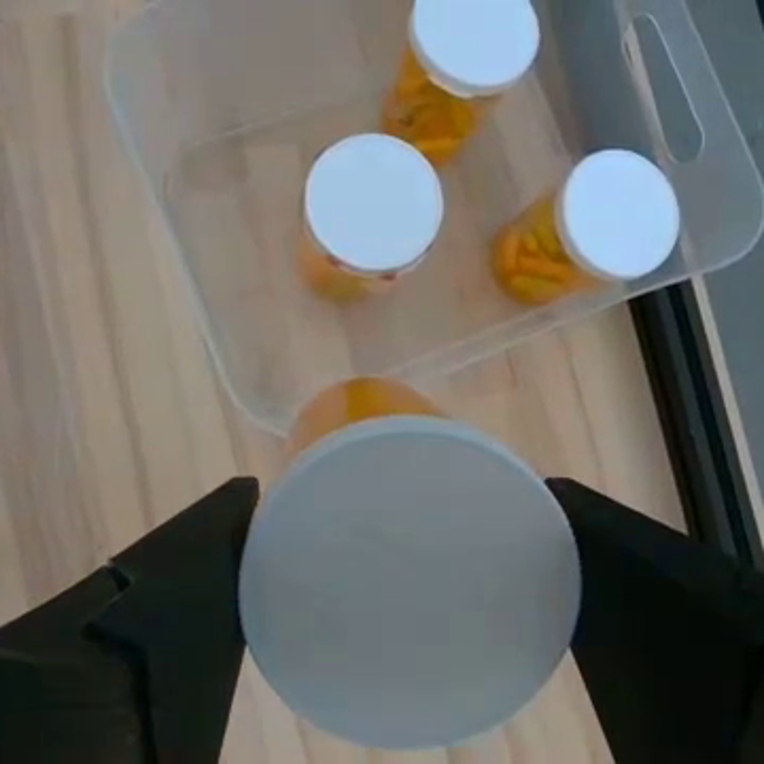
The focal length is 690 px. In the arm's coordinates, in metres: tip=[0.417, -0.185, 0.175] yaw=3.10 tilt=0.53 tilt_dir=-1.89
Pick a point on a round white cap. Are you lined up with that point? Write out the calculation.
Round white cap: pixel (412, 563)
Spot straight below the gripper: (415, 502)
Gap right in the image ~ -0.006 m
Gap up in the image ~ -0.006 m
Image right, in the arm's axes = (cos(yaw), sin(yaw)) = (cos(3.10), sin(3.10)) = (-0.999, 0.042)
Image up, in the arm's axes = (-sin(yaw), cos(yaw)) = (-0.042, -0.999)
Move = gap right * image right + gap up * image up = -0.006 * (-0.999, 0.042) + (-0.006) * (-0.042, -0.999) = (0.006, 0.006) m
New position = tip + move = (0.417, -0.185) + (0.006, 0.006) = (0.423, -0.179) m
Length of the move = sqrt(0.006**2 + 0.006**2) = 0.008 m
Lined up (within 0.02 m)? 0.008 < 0.02, so yes
